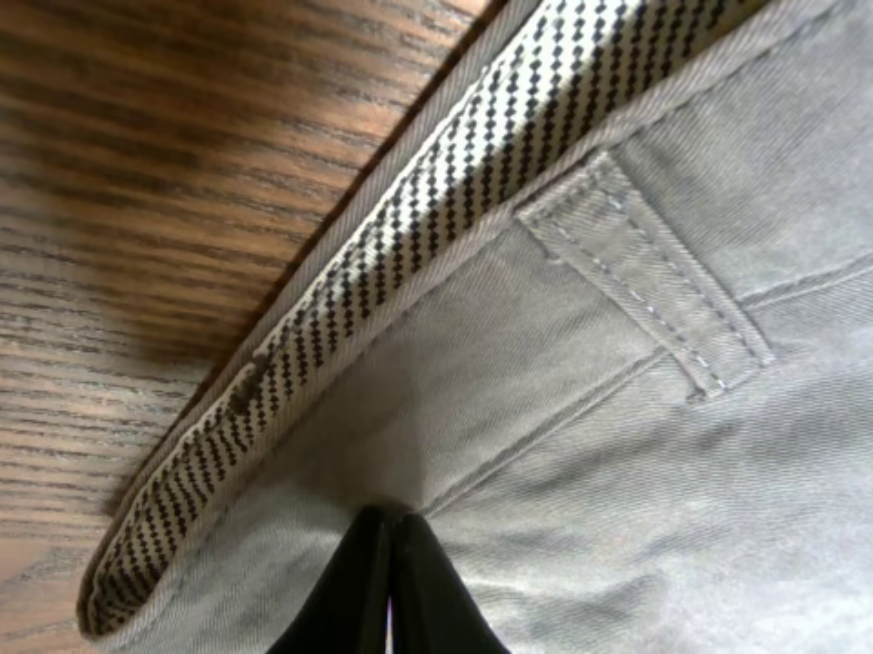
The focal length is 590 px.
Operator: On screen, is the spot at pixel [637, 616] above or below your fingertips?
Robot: Below.
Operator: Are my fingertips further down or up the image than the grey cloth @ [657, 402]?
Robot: Down.
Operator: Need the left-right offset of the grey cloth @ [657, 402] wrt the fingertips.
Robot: 4.0 cm to the right.
